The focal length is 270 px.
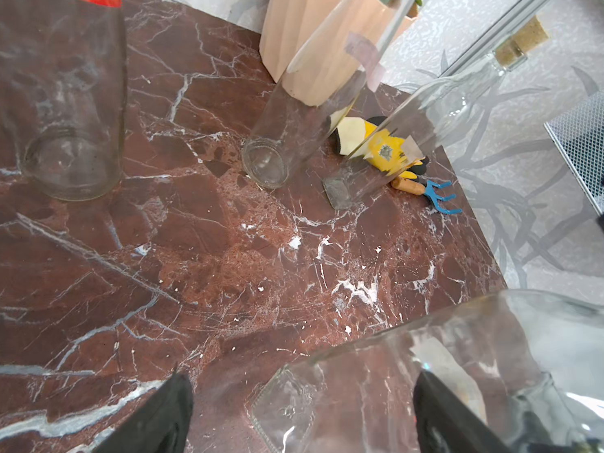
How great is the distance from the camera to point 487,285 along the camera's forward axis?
59.3 cm

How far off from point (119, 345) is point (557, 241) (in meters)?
0.849

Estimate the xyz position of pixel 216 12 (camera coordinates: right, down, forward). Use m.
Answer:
(-0.142, -0.334, 0.463)

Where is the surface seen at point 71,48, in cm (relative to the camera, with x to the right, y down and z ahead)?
(-11.9, -8.6, 14.3)

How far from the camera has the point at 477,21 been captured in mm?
664

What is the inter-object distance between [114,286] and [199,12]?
1.335 ft

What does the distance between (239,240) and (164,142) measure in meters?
0.134

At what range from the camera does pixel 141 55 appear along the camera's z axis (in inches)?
13.44

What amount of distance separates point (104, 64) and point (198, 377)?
0.760ft

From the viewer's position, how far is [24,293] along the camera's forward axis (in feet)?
0.668

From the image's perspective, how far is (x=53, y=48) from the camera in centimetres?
13.9

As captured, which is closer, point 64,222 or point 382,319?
point 64,222

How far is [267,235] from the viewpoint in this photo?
340 mm

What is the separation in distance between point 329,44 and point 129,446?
26.2cm

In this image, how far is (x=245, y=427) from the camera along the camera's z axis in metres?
0.246

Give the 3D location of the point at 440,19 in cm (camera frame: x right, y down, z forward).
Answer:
(31.3, -43.6, 62.7)

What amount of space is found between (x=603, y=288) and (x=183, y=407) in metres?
0.841

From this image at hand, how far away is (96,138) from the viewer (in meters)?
0.202

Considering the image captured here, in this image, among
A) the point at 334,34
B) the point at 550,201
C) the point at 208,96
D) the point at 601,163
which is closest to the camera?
the point at 334,34

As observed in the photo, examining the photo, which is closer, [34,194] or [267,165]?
[34,194]

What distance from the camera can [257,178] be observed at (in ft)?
1.176

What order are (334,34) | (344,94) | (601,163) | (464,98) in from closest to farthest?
(334,34) → (344,94) → (464,98) → (601,163)
